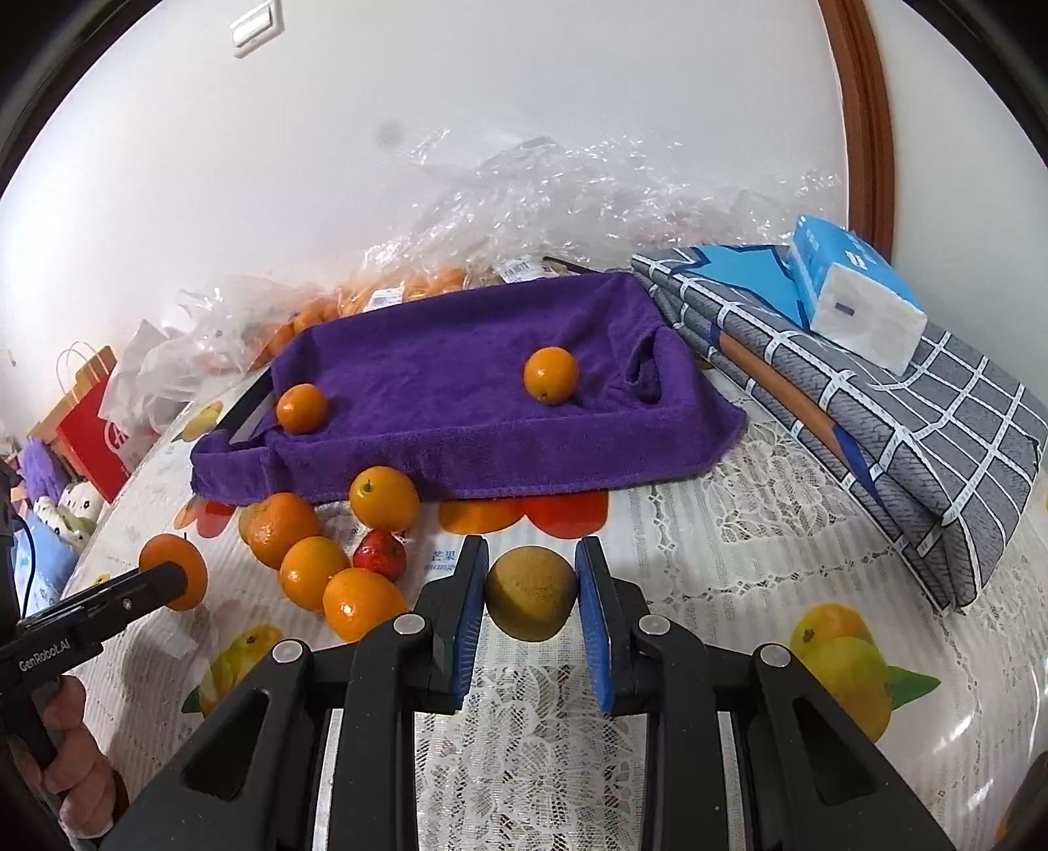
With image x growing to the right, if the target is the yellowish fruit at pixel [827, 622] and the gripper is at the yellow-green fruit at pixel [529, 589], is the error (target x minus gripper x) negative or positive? Positive
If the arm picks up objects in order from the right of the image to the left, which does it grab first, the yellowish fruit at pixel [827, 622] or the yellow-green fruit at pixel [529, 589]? The yellowish fruit
